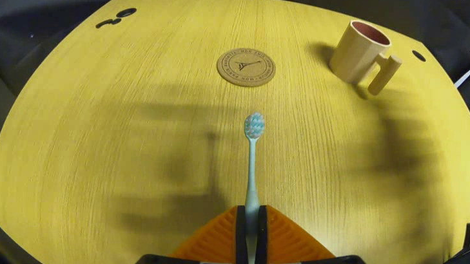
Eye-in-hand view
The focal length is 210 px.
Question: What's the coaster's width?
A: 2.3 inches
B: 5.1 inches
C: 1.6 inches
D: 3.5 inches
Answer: D: 3.5 inches

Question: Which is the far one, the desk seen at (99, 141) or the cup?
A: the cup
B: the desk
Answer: A: the cup

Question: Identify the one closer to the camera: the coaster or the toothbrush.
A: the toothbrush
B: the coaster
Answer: A: the toothbrush

